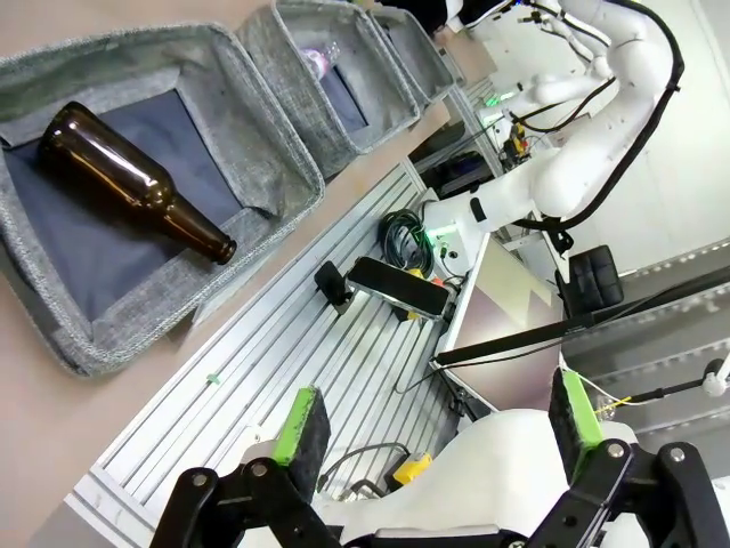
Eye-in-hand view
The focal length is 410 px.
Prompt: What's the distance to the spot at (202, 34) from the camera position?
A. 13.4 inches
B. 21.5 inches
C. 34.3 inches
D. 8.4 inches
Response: A.

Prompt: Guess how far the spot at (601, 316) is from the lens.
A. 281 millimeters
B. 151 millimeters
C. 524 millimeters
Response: C.

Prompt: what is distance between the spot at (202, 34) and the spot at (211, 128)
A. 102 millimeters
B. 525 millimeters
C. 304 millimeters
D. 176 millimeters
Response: A.

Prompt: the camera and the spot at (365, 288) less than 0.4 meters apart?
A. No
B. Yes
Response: A.

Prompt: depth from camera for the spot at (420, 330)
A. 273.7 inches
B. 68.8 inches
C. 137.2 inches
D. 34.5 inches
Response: D.

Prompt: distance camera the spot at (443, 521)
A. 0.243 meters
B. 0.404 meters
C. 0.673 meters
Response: A.

